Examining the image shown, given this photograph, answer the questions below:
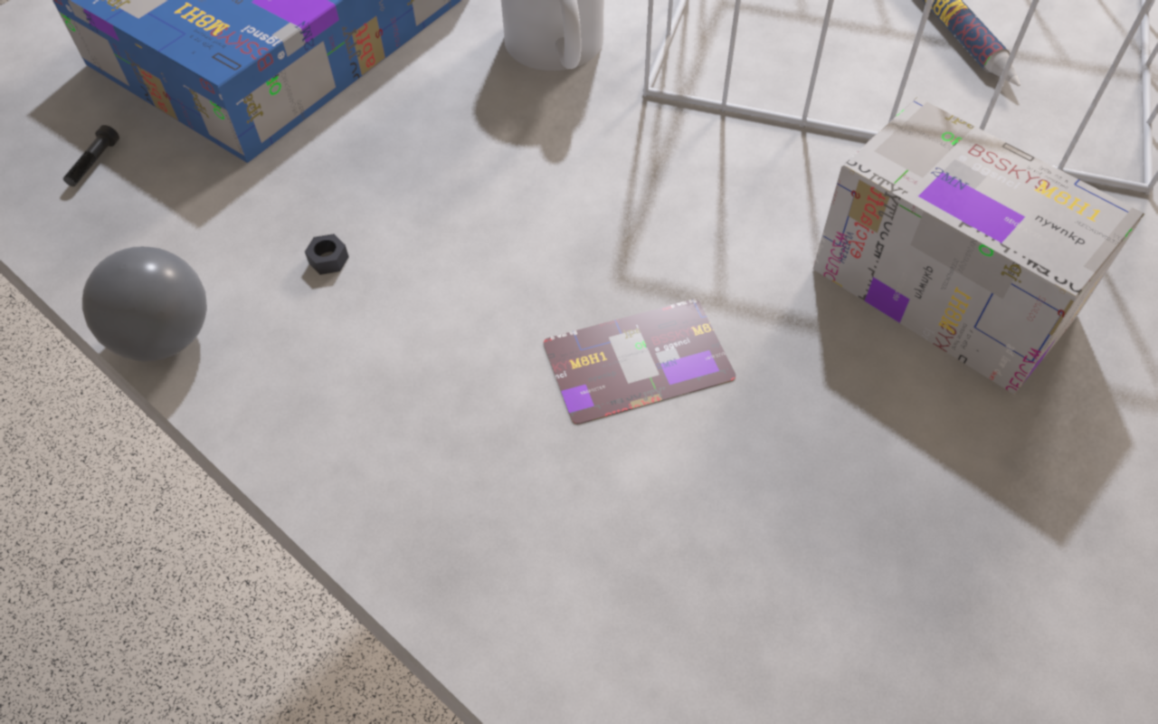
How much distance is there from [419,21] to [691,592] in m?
0.418

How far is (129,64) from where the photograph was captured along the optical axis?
1.942 ft

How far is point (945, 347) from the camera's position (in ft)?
1.632

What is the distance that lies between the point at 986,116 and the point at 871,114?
72 mm

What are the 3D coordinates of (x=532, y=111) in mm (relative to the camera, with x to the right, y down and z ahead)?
(-29, -154, 608)

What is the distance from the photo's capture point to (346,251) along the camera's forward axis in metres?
0.536

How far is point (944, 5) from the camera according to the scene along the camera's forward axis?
2.100 feet

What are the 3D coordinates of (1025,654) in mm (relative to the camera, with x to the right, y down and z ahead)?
(186, 122, 412)

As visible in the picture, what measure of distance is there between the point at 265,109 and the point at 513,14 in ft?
0.526

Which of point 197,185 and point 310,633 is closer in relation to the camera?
point 197,185

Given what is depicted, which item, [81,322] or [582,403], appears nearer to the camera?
[582,403]

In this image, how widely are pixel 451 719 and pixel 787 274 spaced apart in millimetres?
969

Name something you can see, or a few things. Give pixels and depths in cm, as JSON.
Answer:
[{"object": "nut", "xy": [324, 247], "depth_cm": 54.0}, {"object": "ball", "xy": [144, 303], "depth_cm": 46.2}]

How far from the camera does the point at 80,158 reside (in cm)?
57.4

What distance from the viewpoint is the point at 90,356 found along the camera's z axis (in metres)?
0.521

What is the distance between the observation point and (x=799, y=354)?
0.501 m

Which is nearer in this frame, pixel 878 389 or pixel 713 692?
pixel 713 692

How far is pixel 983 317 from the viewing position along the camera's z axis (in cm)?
46.7
